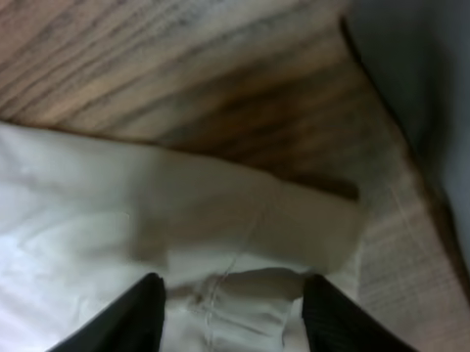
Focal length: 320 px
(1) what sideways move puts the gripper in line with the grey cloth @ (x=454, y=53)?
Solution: 5.1 cm right.
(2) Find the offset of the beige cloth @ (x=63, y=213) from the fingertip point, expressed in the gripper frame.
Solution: 5.7 cm left, 1.5 cm up, 2.0 cm forward.
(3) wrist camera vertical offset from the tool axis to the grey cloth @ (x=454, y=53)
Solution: 6.6 cm up.
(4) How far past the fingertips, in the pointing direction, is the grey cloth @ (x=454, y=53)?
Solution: 0.6 cm.
